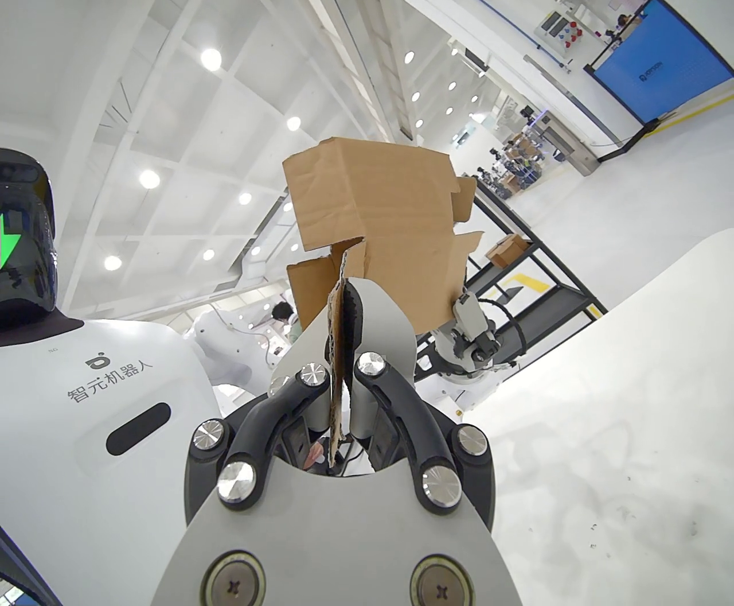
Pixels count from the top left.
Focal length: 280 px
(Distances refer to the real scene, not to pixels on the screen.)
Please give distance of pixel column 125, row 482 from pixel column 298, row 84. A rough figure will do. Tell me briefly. It's about 4.6 meters.
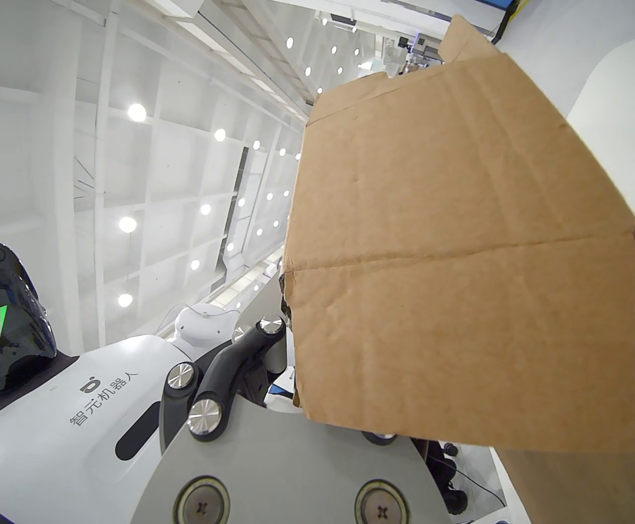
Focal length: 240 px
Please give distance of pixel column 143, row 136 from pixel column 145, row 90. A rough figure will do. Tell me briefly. It's about 0.6 meters.
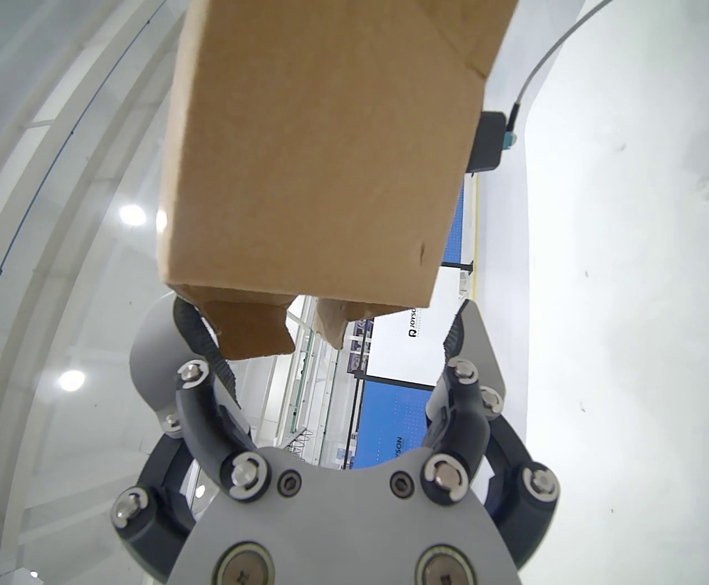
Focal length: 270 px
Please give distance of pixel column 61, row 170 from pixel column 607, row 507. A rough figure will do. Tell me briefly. It's about 6.5 meters.
